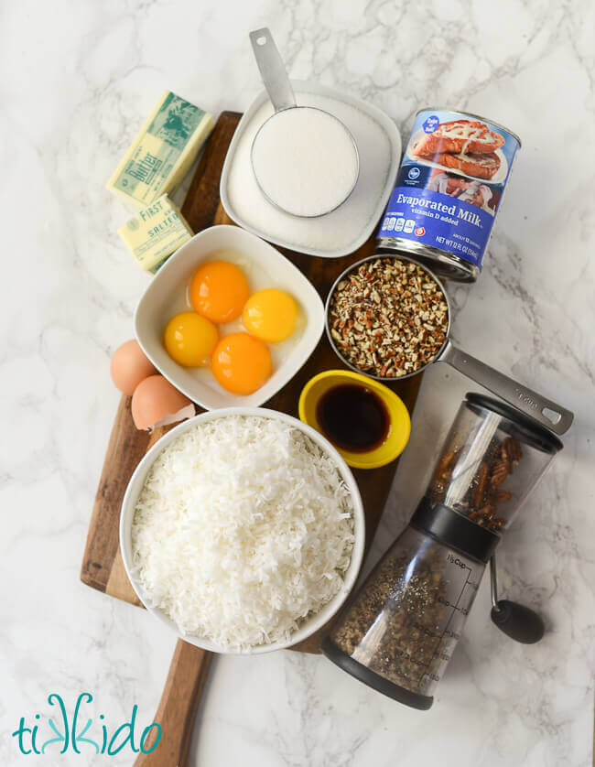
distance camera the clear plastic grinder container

Approx. 0.584 m

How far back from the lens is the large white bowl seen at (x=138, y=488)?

Approx. 0.554 m

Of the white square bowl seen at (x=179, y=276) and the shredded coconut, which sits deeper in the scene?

The white square bowl

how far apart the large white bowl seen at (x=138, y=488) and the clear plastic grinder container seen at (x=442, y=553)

Approx. 0.205 m

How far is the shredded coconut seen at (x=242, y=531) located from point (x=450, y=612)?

Approx. 0.165 m

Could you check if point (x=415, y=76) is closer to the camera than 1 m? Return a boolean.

True

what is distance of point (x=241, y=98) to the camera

Approx. 0.658 m

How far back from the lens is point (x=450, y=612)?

Approx. 0.590 m

